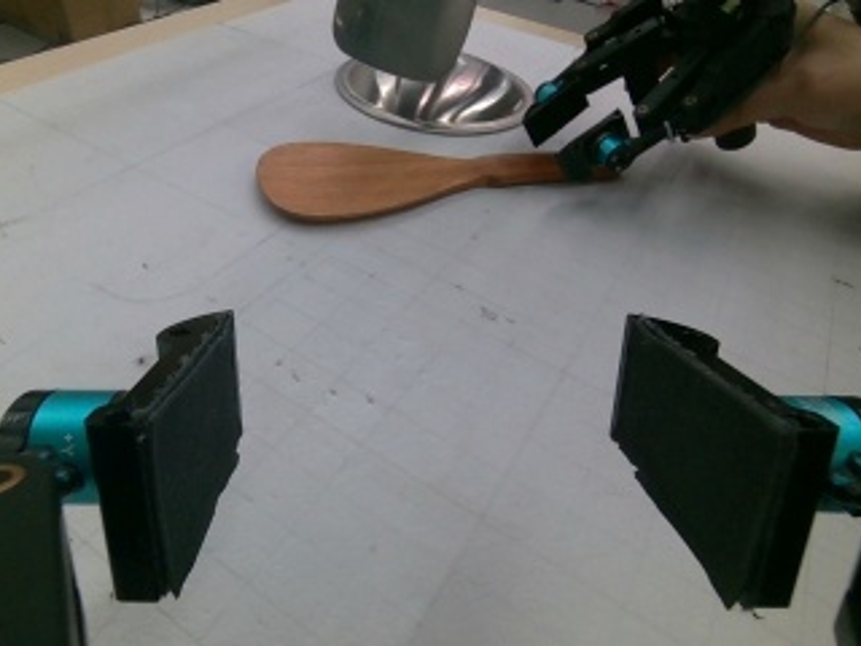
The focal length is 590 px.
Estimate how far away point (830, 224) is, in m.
0.348
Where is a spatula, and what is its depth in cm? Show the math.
Position in the image: (380, 181)
Endpoints: (256, 183), (531, 183)
Span in pixels = 531 − 256 = 275 px
Real span ≈ 15.8 cm
Depth = focal length × real span ÷ span in pixels = 590 × 15.8 ÷ 275 = 33.9 cm
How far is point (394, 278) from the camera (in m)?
0.274
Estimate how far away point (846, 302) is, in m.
0.293
